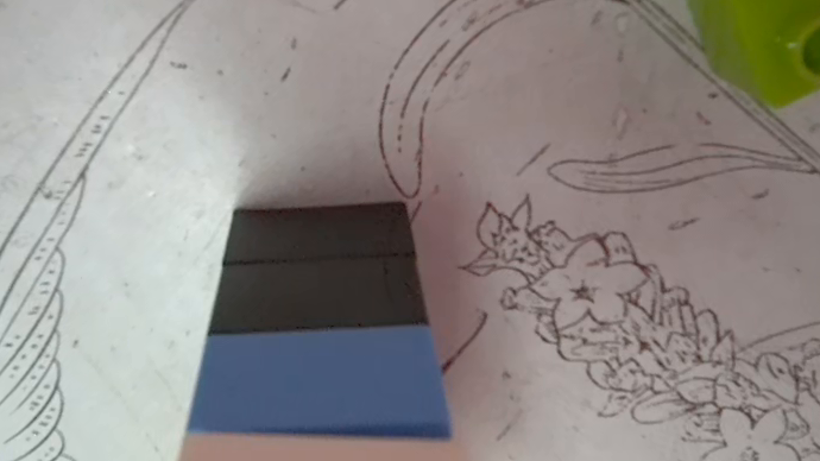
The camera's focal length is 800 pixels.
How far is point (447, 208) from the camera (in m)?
0.147
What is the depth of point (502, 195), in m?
0.146
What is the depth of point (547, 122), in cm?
14.1
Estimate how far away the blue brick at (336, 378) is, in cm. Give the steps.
Actual size ≈ 3.0 cm
Opposite edges: (199, 375), (441, 382)
Apparent size = √((441 − 199)² + (382 − 375)²) = 242 px
Depth = focal length × actual size ÷ apparent size = 800 × 3.0 ÷ 242 = 9.9 cm
